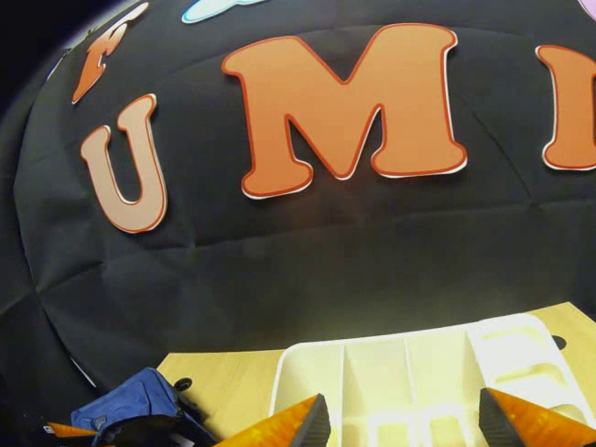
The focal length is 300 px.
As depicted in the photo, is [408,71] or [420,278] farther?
[420,278]

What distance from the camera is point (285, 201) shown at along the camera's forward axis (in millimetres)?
478

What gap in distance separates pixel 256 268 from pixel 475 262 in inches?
15.78

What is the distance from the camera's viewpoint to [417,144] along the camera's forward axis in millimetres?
393

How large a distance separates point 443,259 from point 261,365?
468 mm

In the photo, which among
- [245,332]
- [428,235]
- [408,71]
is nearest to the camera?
[408,71]

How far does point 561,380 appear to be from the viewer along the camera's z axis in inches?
6.59

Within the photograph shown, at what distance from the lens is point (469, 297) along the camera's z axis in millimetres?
469

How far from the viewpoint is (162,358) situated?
71.7 centimetres

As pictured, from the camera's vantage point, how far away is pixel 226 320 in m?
0.610

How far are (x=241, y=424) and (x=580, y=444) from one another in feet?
1.754

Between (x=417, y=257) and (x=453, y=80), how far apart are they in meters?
0.342

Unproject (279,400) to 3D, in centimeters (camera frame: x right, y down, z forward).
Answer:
(-3.7, 22.7, 28.6)

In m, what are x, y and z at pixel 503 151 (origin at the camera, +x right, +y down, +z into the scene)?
(0.302, -0.144, 0.365)

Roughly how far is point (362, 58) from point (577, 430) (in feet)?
1.598

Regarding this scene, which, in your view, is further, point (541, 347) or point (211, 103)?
point (211, 103)

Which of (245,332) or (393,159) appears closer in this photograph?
(393,159)

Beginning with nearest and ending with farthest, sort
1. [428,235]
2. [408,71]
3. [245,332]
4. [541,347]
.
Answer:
[541,347]
[408,71]
[428,235]
[245,332]

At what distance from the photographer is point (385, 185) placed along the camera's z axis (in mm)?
431

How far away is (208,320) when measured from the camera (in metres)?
0.627

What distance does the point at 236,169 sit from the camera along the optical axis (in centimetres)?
47.6

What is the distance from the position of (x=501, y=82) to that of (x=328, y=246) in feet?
1.391

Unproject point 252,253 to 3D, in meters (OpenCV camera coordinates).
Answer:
(-0.085, 0.058, 0.531)
